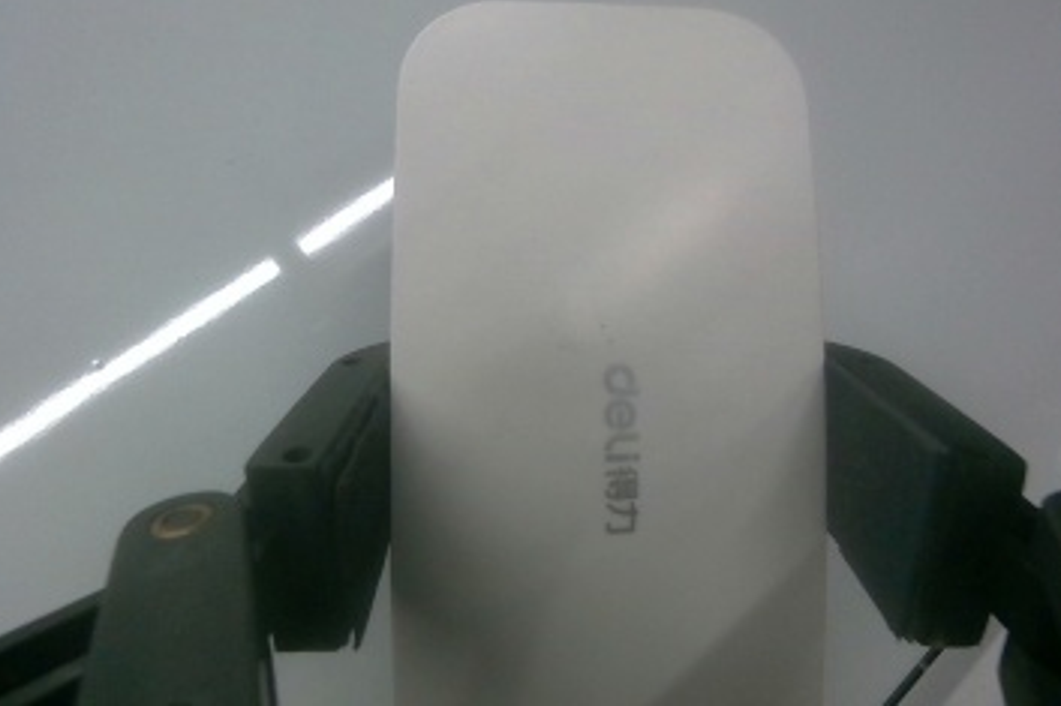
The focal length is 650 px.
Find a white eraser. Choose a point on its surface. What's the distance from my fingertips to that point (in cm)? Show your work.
Where the fingertips would meet: pixel (597, 389), depth ~ 11.4 cm
White eraser: pixel (608, 340), depth ~ 9.0 cm
Forward = object depth - fingertip depth = 9.0 - 11.4 = -2.4 cm
Right of the fingertips ~ 0.0 cm
Down from the fingertips ~ -0.8 cm
Straight-line distance = sqrt(forward**2 + right**2 + down**2) = sqrt((-2.4)**2 + 0.0**2 + (-0.8)**2) = 2.5 cm
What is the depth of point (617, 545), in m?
0.09
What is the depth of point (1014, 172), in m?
0.22
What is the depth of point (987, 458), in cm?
6.7
